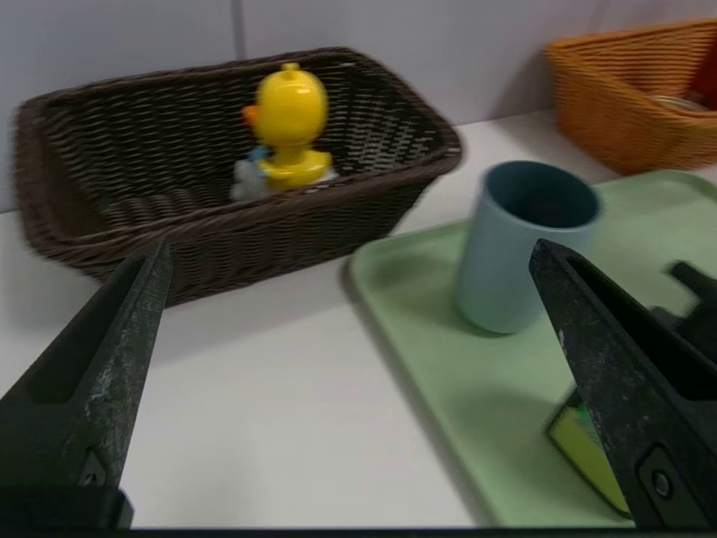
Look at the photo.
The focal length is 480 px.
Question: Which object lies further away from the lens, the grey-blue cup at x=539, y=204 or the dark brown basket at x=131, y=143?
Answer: The dark brown basket.

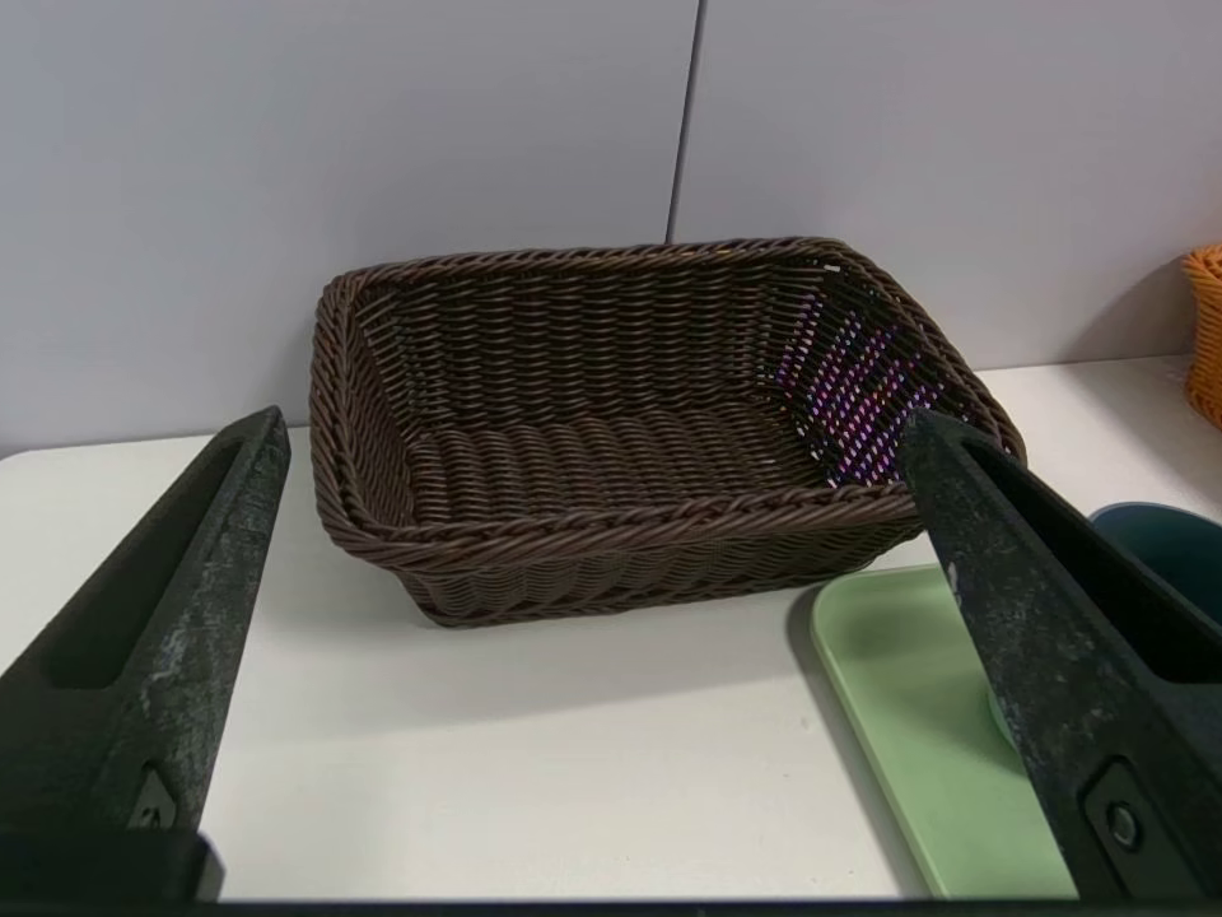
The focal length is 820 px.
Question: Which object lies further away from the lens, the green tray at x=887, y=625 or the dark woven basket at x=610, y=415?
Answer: The dark woven basket.

